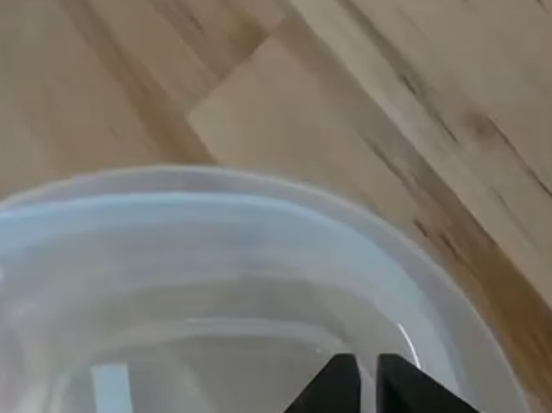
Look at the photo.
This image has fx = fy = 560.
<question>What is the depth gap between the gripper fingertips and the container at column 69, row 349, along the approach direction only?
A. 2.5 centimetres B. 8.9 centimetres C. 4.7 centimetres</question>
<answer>C</answer>
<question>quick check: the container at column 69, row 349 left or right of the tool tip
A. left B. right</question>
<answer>A</answer>
